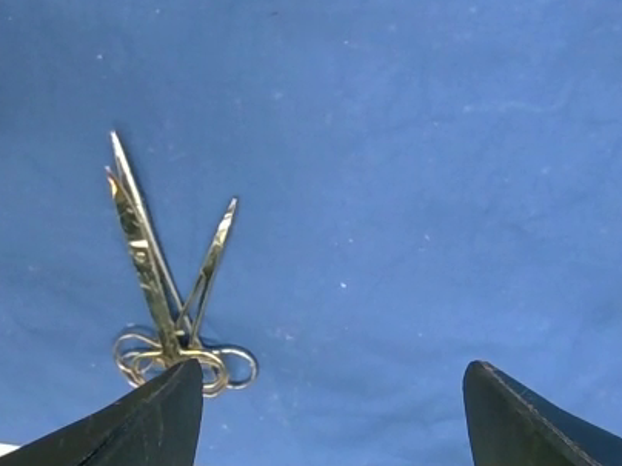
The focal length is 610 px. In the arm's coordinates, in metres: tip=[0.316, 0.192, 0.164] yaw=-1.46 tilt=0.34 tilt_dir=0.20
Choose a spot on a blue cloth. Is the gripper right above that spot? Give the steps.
Blue cloth: at (514, 145)
Where the gripper would land: (345, 174)
Offset right in the image ≈ 0.074 m
Offset up in the image ≈ 0.015 m
Image right, in the arm's axes = (cos(yaw), sin(yaw)) = (cos(-1.46), sin(-1.46)) = (0.111, -0.994)
Image up, in the arm's axes = (-sin(yaw), cos(yaw)) = (0.994, 0.111)
Move = offset right × image right + offset up × image up = 0.074 × (0.111, -0.994) + 0.015 × (0.994, 0.111) = (0.023, -0.072) m
New position = tip + move = (0.316, 0.192) + (0.023, -0.072) = (0.339, 0.120) m
Distance to move = √(0.023² + (-0.072)²) = 0.076 m
Lined up (within 0.02 m)? 0.076 ≥ 0.02, so no
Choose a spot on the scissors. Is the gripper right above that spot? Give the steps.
Scissors: at (142, 352)
Where the gripper would land: (345, 174)
Offset right in the image ≈ -0.111 m
Offset up in the image ≈ -0.103 m
Image right, in the arm's axes = (cos(yaw), sin(yaw)) = (cos(-1.46), sin(-1.46)) = (0.111, -0.994)
Image up, in the arm's axes = (-sin(yaw), cos(yaw)) = (0.994, 0.111)
Move = offset right × image right + offset up × image up = -0.111 × (0.111, -0.994) + (-0.103) × (0.994, 0.111) = (-0.115, 0.099) m
New position = tip + move = (0.316, 0.192) + (-0.115, 0.099) = (0.201, 0.291) m
Distance to move = √((-0.115)² + 0.099²) = 0.152 m
Lined up (within 0.02 m)? 0.152 ≥ 0.02, so no
